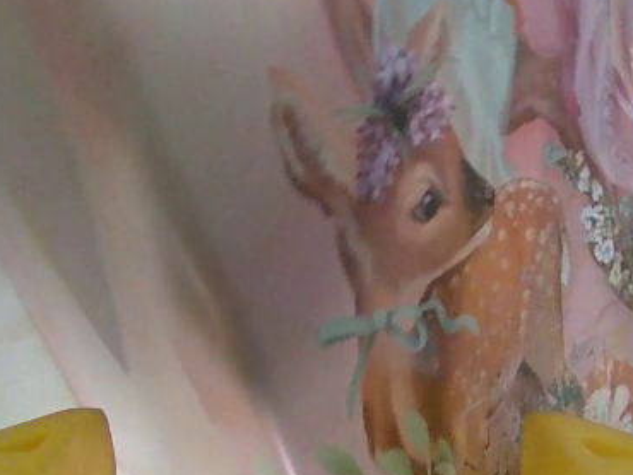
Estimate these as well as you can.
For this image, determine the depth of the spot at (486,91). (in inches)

3.3 in.

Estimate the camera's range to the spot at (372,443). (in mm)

80 mm.

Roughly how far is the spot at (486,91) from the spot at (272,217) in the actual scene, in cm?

3.4 cm.

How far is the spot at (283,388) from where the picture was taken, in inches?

2.9 in.

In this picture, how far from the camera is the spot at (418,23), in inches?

3.0 in.

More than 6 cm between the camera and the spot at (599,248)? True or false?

True.

